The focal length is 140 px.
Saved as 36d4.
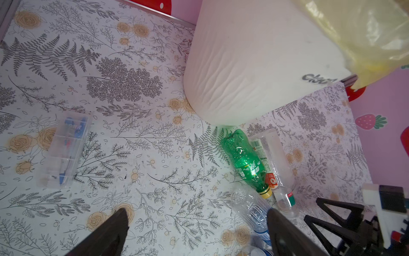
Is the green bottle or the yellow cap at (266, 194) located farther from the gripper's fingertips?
the yellow cap

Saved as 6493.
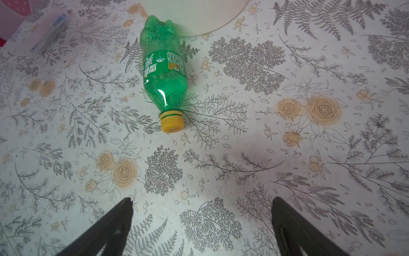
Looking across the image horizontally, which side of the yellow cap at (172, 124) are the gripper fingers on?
right

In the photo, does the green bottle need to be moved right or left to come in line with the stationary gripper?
right

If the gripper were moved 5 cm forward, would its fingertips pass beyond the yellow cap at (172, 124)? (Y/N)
N

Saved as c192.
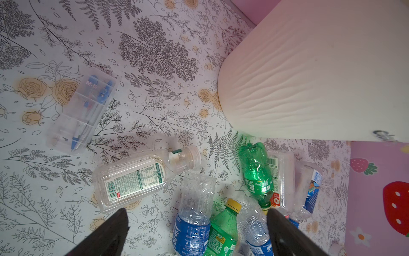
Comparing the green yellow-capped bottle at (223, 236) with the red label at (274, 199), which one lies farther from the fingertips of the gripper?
the red label

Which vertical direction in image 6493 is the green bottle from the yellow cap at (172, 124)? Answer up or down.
up

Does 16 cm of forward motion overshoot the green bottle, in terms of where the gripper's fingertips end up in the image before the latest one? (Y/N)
Y

